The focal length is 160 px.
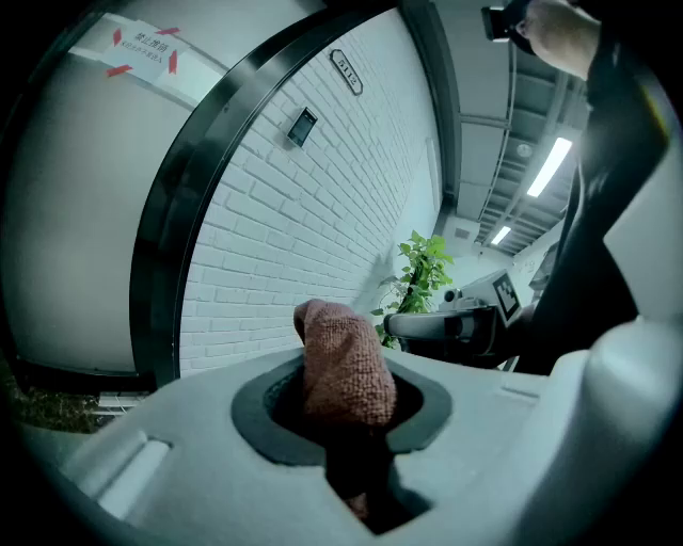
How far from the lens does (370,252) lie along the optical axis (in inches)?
48.59

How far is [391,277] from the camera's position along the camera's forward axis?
1.311 meters

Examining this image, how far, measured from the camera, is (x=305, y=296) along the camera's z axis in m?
0.832

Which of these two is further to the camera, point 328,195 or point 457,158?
point 457,158

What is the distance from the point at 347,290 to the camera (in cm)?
115.6

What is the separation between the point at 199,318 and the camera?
42.9 cm

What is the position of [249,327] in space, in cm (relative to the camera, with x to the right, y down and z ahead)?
(-39.7, 24.6, 60.9)

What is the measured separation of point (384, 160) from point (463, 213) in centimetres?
326.2

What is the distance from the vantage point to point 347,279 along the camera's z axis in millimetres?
1110

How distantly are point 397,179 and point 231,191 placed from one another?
1.232m

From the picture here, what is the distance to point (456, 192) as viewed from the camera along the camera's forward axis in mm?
2818

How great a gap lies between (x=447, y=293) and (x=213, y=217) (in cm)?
59.6

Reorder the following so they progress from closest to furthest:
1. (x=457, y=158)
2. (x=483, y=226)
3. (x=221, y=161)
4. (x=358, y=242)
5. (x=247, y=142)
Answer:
(x=221, y=161) → (x=247, y=142) → (x=358, y=242) → (x=457, y=158) → (x=483, y=226)

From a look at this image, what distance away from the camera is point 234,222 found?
44.3 centimetres

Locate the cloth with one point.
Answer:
(344, 368)

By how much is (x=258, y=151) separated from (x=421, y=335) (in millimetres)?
625

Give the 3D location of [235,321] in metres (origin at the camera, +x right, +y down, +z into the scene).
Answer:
(-0.420, 0.201, 0.549)

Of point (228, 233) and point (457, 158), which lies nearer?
point (228, 233)
